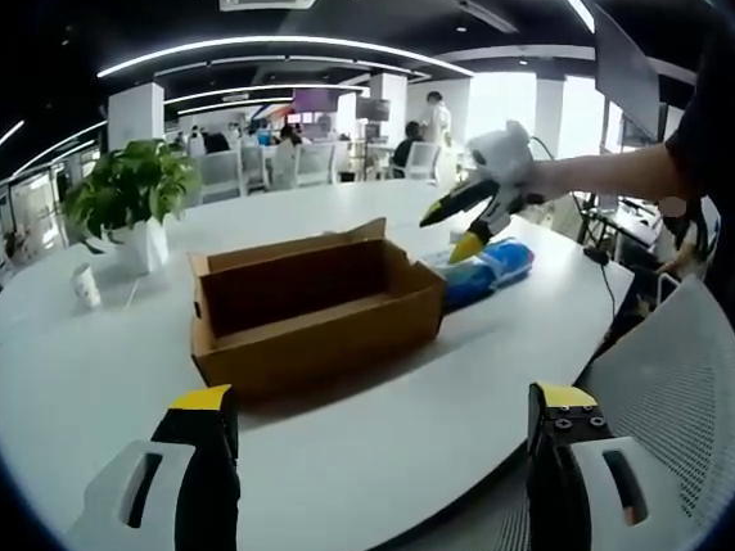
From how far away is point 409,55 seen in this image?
3899mm

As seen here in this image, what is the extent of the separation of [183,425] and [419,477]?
0.22 m

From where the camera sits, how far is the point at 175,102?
13.762ft

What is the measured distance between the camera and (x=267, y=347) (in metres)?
0.23

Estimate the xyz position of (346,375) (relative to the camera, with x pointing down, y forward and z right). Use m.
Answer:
(0.117, 0.304, -0.025)

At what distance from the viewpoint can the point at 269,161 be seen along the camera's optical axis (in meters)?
2.82

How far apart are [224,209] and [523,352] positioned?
100.6 centimetres

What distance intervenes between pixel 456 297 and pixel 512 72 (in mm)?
5893

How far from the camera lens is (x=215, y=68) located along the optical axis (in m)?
3.65

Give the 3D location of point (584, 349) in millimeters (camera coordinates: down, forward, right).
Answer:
(119, 315, 337)

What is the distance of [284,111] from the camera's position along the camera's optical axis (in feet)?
18.80

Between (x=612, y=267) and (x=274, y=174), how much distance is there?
9.126 feet

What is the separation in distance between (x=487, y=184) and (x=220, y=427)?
15.21 inches

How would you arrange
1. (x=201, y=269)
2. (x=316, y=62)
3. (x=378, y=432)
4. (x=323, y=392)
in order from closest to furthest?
(x=378, y=432), (x=323, y=392), (x=201, y=269), (x=316, y=62)

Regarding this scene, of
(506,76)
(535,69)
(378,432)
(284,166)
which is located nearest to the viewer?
(378,432)

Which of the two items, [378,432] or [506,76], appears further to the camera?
[506,76]

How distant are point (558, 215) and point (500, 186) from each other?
277.2 cm

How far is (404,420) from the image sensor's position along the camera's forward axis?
252mm

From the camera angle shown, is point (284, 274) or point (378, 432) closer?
point (378, 432)

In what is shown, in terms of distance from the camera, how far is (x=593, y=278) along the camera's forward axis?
50.6 cm

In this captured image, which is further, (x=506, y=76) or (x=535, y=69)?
(x=506, y=76)

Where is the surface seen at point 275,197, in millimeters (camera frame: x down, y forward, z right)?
(-312, 1019, -370)

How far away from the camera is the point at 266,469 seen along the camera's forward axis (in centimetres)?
19.5
